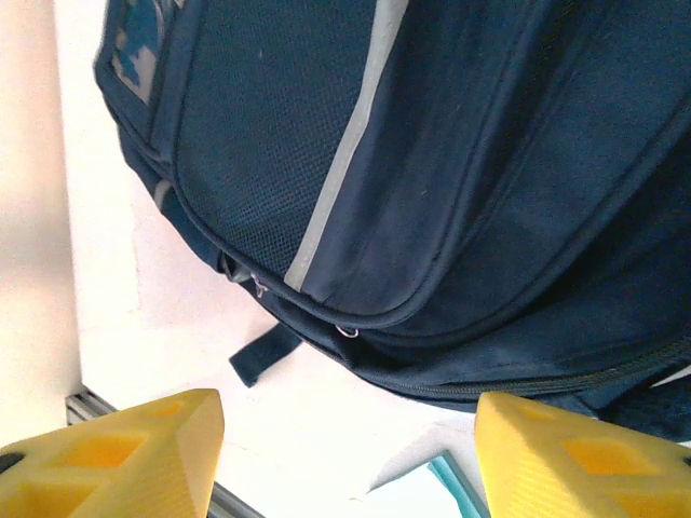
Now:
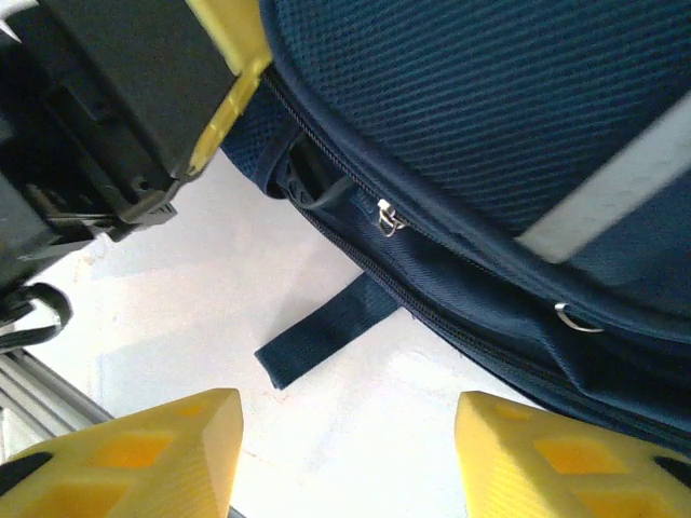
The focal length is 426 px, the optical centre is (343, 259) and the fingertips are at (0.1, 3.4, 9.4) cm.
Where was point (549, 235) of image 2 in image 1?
[293, 276]
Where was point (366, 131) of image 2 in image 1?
[219, 233]
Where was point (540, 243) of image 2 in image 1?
[291, 281]
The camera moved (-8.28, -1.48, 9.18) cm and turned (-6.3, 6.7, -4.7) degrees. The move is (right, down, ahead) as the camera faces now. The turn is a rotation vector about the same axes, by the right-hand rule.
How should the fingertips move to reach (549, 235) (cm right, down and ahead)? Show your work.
Match in image 1: (293, 276)
Lens distortion: small
Without the rotation = (293, 276) rotated by (6.3, -6.7, 4.7) degrees = (242, 223)
Parallax in x = 242 − 549 = -307 px
Pixels from centre = 242 − 343 = -101 px
Depth = (focal length × move right − pixels from centre × move ahead) / parallax = (426 × (-8.28) − (-101) × 9.18) / (-307) = (-3527.28 − (-927.18)) / (-307) = -2600.1 / (-307) = 8.5 cm
Right of the camera = (x − centre x) × depth / focal length = (549 − 343) × 8.5 / 426 = 4.1 cm
Down from the camera = (y − centre y) × depth / focal length = (235 − 259) × 8.5 / 426 = -0.5 cm
Offset = (right, down, depth) − fingertips = (4.1, -0.5, 8.5) − (0.1, 3.4, 9.4) = (4.0, -3.9, -0.9) cm
Between the fingers? no
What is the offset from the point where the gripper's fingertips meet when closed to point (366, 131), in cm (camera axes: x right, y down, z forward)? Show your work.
Match in image 1: (219, 233)
Lens distortion: small
Without the rotation = (219, 233) rotated by (6.3, -6.7, 4.7) degrees = (165, 170)
Parallax in x = 165 − 366 = -201 px
Pixels from centre = 165 − 343 = -178 px
Depth = (focal length × move right − pixels from centre × move ahead) / parallax = (426 × (-8.28) − (-178) × 9.18) / (-201) = (-3527.28 − (-1634.04)) / (-201) = -1893.24 / (-201) = 9.4 cm
Right of the camera = (x − centre x) × depth / focal length = (366 − 343) × 9.4 / 426 = 0.5 cm
Down from the camera = (y − centre y) × depth / focal length = (131 − 259) × 9.4 / 426 = -2.8 cm
Offset = (right, down, depth) − fingertips = (0.5, -2.8, 9.4) − (0.1, 3.4, 9.4) = (0.4, -6.2, 0.0) cm
Between the fingers? no
